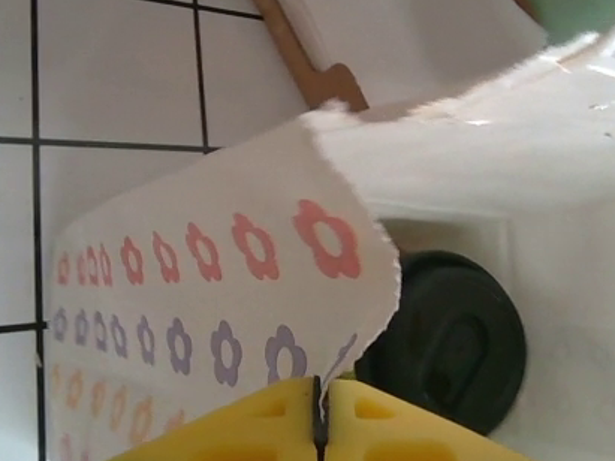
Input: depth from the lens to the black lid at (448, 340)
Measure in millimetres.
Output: 269 millimetres
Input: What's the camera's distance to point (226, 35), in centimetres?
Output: 39.7 centimetres
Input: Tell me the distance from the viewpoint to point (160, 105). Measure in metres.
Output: 0.365 metres
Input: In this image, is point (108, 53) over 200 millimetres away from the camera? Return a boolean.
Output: true
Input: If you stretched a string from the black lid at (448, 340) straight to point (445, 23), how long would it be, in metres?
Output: 0.274 metres
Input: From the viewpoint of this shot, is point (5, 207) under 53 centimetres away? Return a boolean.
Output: true
